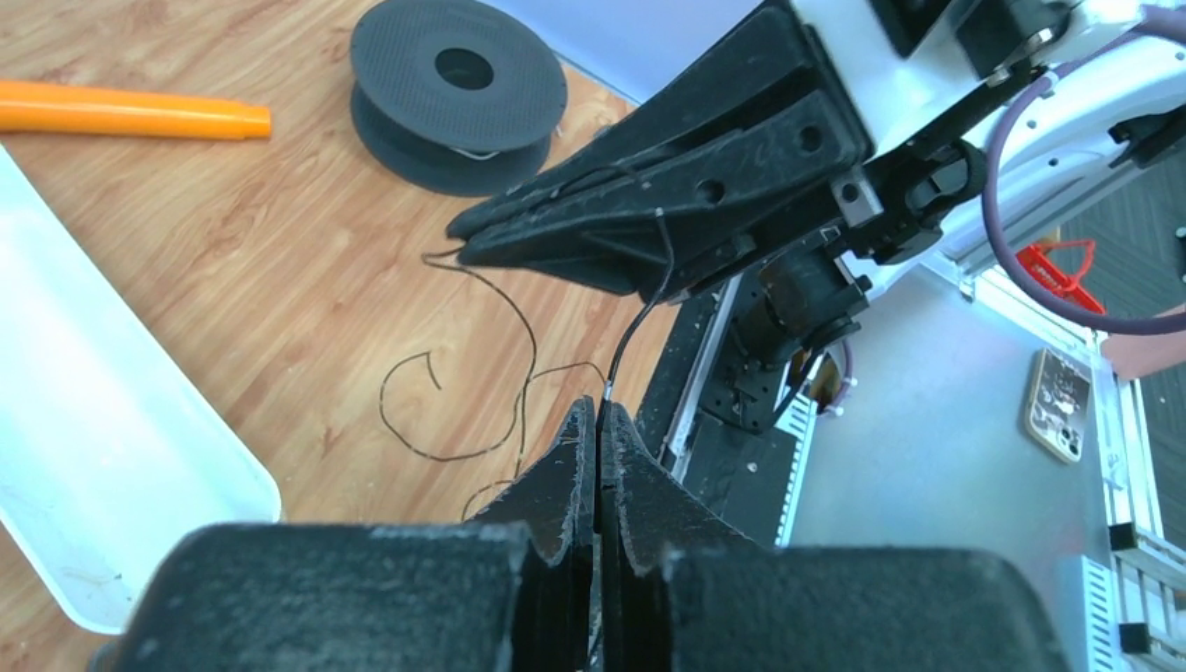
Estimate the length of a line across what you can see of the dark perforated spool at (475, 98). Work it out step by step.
Real size ~ 20.5 cm
Edge pixels: (351, 98), (565, 98)
Size in the image = 565 - 351 = 214 px
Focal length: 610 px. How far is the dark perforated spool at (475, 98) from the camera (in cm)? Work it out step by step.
Distance = focal length * real size / size in the image = 610 * 20.5 / 214 = 58.4 cm
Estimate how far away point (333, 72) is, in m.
0.587
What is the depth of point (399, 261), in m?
0.520
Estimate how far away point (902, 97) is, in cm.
18.2
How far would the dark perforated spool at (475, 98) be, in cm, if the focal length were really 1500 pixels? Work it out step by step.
Distance = focal length * real size / size in the image = 1500 * 20.5 / 214 = 143.7 cm
